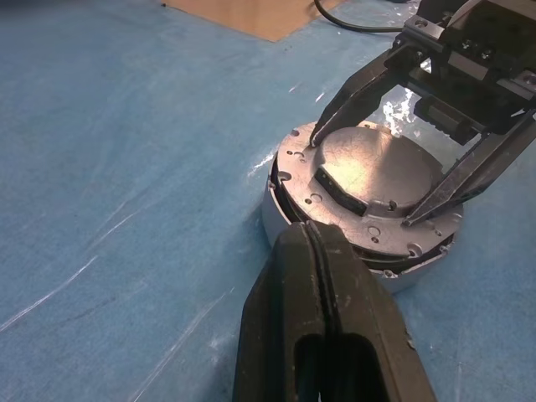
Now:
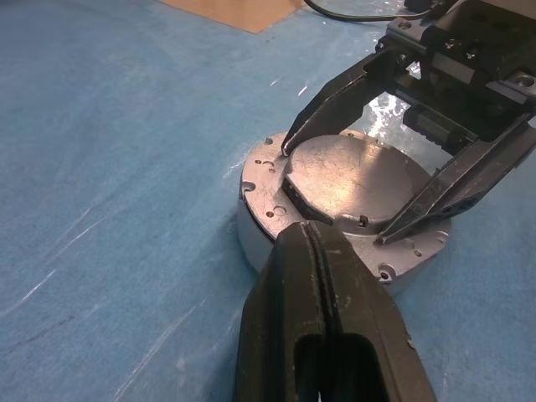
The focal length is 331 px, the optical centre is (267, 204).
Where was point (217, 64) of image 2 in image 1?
[238, 71]
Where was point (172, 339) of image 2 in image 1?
[206, 322]
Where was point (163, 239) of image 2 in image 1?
[194, 231]
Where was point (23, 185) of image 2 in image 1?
[64, 179]
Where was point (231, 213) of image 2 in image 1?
[256, 208]
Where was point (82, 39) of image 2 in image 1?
[111, 45]
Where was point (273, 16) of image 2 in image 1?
[290, 26]
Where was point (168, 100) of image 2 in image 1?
[194, 104]
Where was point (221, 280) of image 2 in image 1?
[248, 271]
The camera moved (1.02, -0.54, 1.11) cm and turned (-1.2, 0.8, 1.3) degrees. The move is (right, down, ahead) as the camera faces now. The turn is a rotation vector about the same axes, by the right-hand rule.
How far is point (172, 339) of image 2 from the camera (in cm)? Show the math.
Same point in image 1: (206, 322)
Lens distortion: small
Corrected for the turn = (206, 322) rotated by (1.2, -0.8, -1.3) degrees = (204, 316)
Shift in x = 204 − 172 = 32 px
Pixels from centre = 204 − 267 = -63 px
Depth = (focal length × move right − pixels from centre × move ahead) ÷ shift = (331 × 1.02 − (-63) × 1.11) ÷ 32 = (337.62 − (-69.93)) ÷ 32 = 407.55 ÷ 32 = 12.7 cm
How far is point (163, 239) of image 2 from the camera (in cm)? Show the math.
Same point in image 1: (194, 231)
Lens distortion: small
Corrected for the turn = (194, 231) rotated by (1.2, -0.8, -1.3) degrees = (190, 226)
Shift in x = 190 − 163 = 27 px
Pixels from centre = 190 − 267 = -77 px
Depth = (focal length × move right − pixels from centre × move ahead) ÷ shift = (331 × 1.02 − (-77) × 1.11) ÷ 27 = (337.62 − (-85.47)) ÷ 27 = 423.09 ÷ 27 = 15.7 cm
